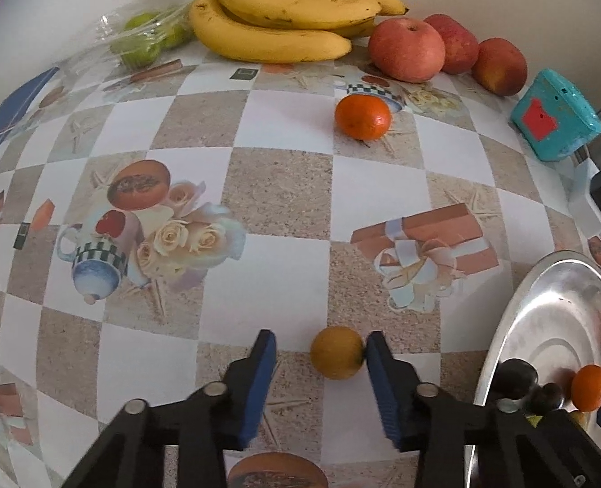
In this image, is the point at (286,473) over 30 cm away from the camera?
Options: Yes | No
No
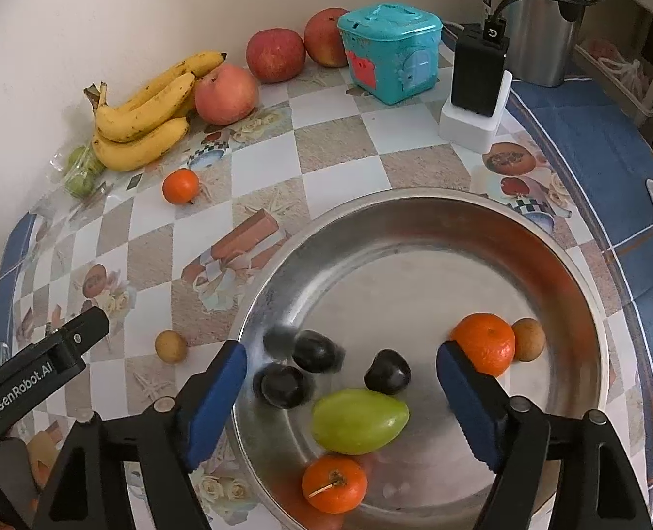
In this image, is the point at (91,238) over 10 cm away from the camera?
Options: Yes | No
Yes
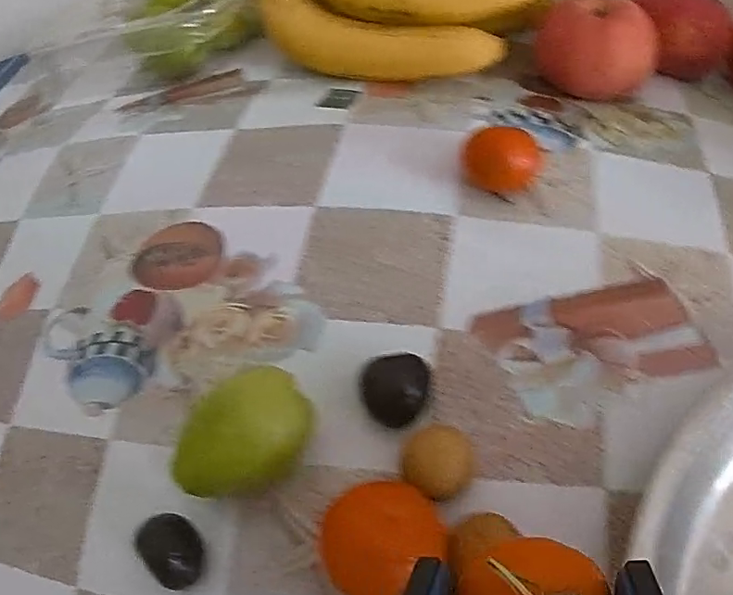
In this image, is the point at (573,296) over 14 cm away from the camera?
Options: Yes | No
Yes
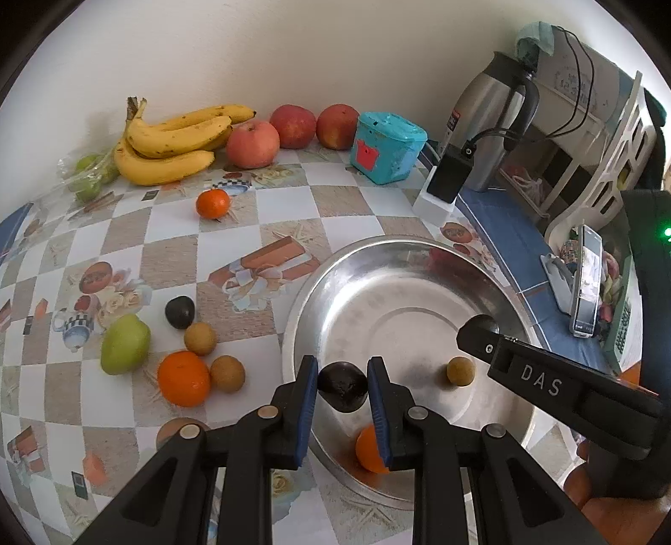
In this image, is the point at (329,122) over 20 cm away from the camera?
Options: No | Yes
Yes
